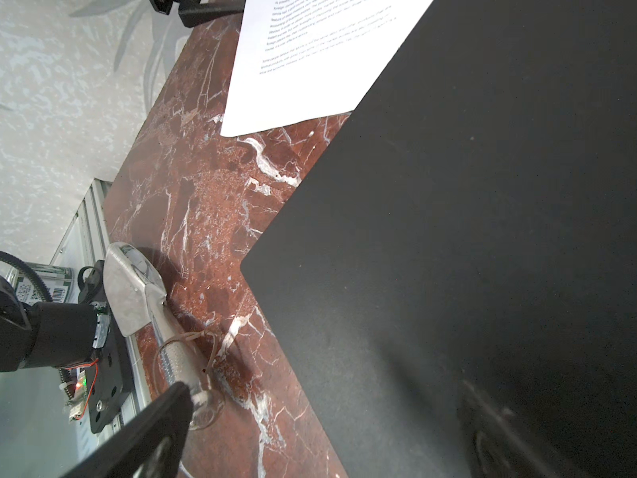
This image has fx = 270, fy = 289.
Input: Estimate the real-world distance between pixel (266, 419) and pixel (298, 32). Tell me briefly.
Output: Around 0.304 meters, point to point.
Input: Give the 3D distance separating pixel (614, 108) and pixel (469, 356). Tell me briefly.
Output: About 0.116 meters, straight-line.
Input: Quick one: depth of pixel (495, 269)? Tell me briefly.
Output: It's roughly 0.123 meters from the lens.
